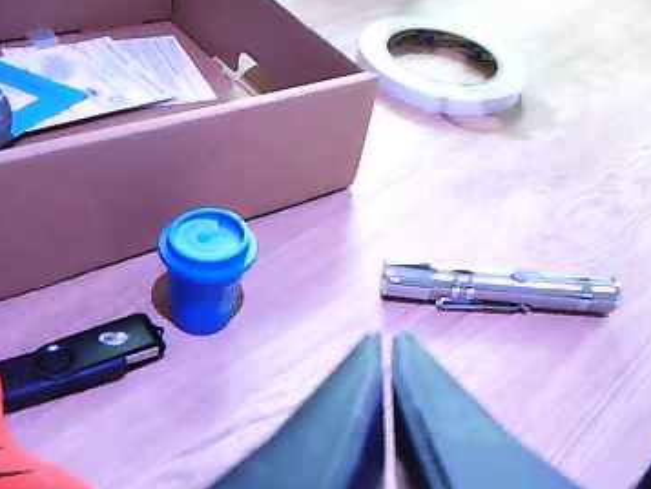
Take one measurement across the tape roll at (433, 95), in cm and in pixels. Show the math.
Physical size ~ 10.9 cm
Opposite edges: (360, 54), (522, 82)
Size in the image = sqrt((522 - 360)**2 + (82 - 54)**2) = 164 px
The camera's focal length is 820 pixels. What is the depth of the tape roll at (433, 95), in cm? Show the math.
Distance from the camera = focal length * physical size / size in the image = 820 * 10.9 / 164 = 54.5 cm
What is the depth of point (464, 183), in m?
0.46
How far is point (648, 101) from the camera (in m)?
0.58
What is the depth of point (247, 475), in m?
0.09
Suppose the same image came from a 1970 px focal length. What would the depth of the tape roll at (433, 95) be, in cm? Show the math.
Distance from the camera = focal length * physical size / size in the image = 1970 * 10.9 / 164 = 130.9 cm
